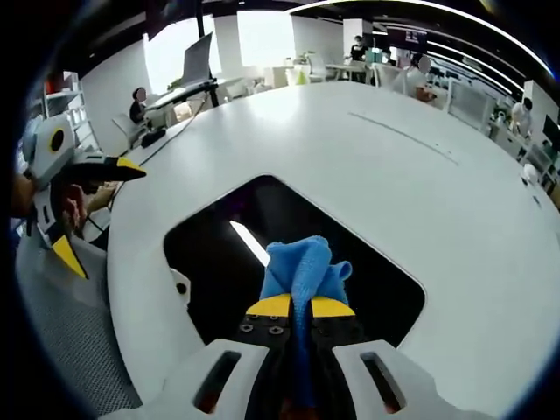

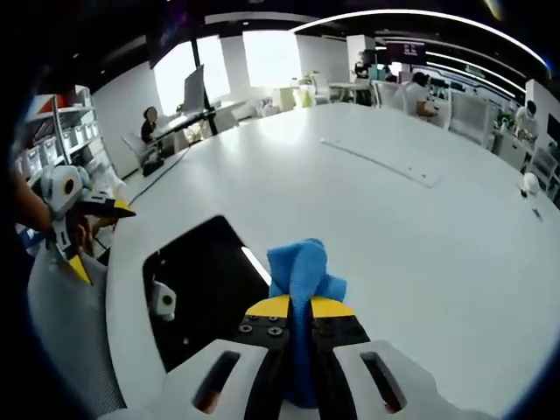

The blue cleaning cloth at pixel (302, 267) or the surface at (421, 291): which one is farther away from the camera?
surface at (421, 291)
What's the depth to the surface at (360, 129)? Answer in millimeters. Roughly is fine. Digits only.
514
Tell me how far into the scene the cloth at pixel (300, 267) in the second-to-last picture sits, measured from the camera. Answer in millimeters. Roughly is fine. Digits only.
115
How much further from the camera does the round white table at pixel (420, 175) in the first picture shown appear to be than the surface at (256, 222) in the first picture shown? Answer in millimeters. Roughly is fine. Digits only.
41
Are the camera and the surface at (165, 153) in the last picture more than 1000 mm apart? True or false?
True
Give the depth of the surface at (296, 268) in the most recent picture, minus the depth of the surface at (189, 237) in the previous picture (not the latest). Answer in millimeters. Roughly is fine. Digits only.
-57
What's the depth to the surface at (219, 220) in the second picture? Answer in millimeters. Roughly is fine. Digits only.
260
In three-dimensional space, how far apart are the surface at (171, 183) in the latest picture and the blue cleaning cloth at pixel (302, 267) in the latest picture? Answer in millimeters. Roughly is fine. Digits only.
451
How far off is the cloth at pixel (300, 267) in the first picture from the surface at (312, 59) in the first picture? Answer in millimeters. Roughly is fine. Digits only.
3919
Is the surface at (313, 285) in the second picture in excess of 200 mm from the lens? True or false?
False
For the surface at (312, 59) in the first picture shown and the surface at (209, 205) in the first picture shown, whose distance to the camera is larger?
surface at (312, 59) in the first picture shown
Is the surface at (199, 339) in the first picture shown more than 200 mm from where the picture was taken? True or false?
False
